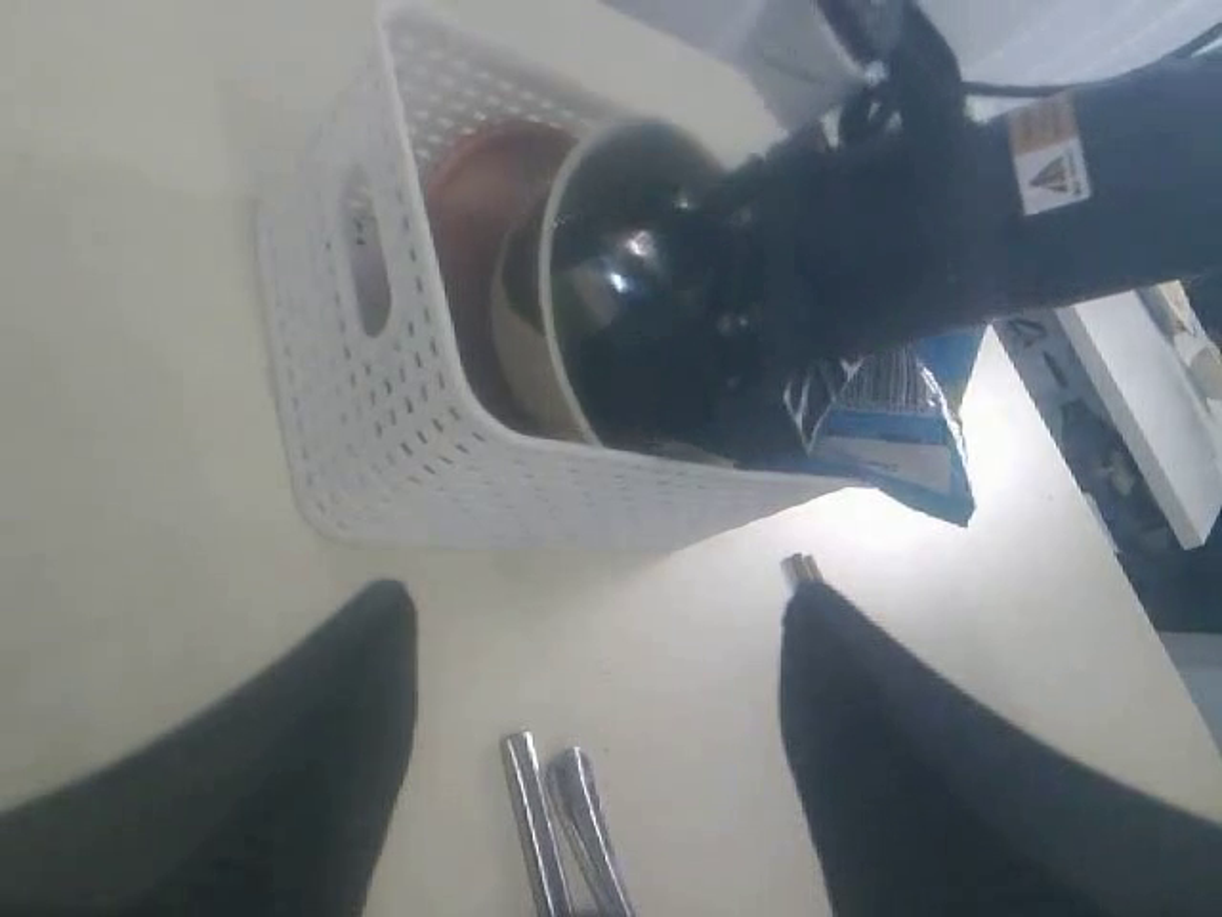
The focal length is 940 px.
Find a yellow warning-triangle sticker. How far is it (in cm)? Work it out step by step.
Position in the image: (1058, 165)
Opposite edges: (1037, 103), (1058, 206)
Span in pixels = √((1058 − 1037)² + (206 − 103)²) = 105 px
Actual span ≈ 2.6 cm
Depth = focal length × actual span ÷ span in pixels = 940 × 2.6 ÷ 105 = 23.3 cm
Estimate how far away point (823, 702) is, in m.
0.103
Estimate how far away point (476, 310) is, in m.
0.305
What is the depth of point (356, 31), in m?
0.409
